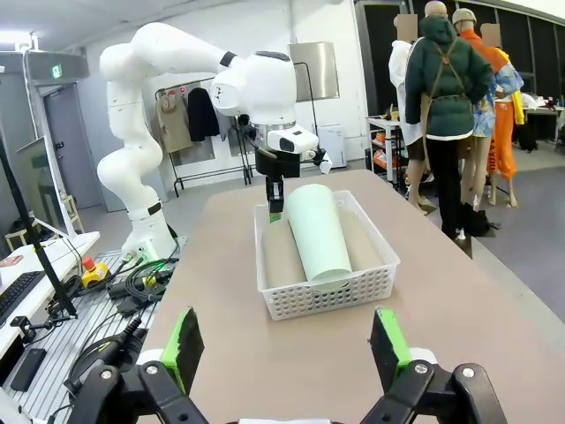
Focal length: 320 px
Ranking the spot at (226,183) and the spot at (306,208) by distance from the camera, which comes out farther?
(1) the spot at (226,183)
(2) the spot at (306,208)
-> 1
What distance is the spot at (216,243) from the camera at?
(1) 0.07m
(2) 0.77m
(3) 0.35m
(4) 0.16m
-> 2
Please report the distance between the lens and the spot at (541,174).
(1) 2.97m
(2) 5.26m
-> 1
Where along the depth axis is the spot at (350,110), counting from the camera?
(1) 2.06m
(2) 3.95m
(3) 0.56m
(4) 1.07m
-> 2
From this vantage point, how far off is the spot at (294,47)?
(1) 3.61m
(2) 2.23m
(3) 5.85m
(4) 9.47m
-> 1
